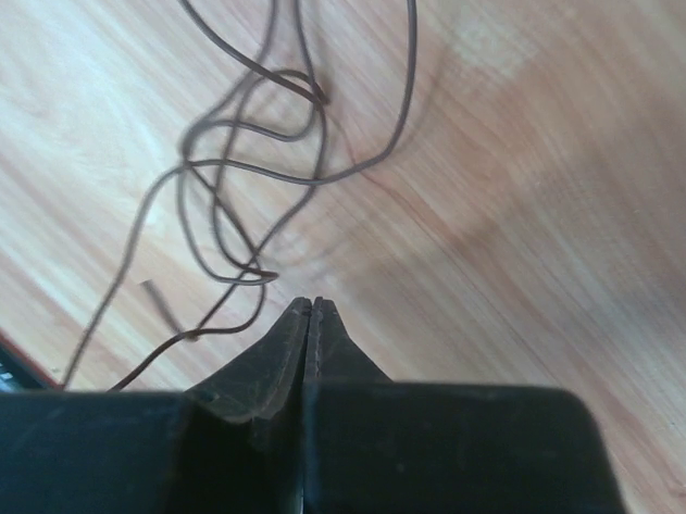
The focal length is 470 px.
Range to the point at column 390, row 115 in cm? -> Its depth is about 12.7 cm.
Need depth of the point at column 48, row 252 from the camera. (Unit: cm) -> Approximately 21.4 cm.
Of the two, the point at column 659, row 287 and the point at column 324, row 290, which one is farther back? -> The point at column 324, row 290 is further away.
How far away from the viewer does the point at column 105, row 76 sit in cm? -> Looks like 15.2 cm.
